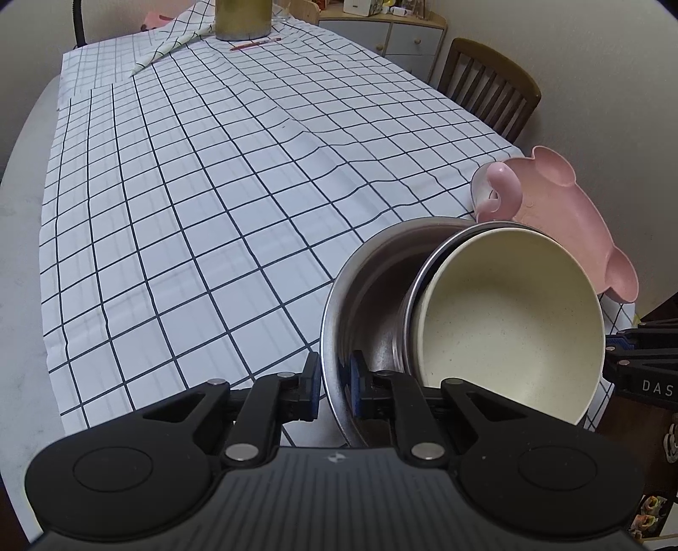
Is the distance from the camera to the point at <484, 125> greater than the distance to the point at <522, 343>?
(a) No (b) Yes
b
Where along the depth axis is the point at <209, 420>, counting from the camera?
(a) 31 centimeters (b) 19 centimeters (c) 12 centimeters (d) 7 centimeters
d
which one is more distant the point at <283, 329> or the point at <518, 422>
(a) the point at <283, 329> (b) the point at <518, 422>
a
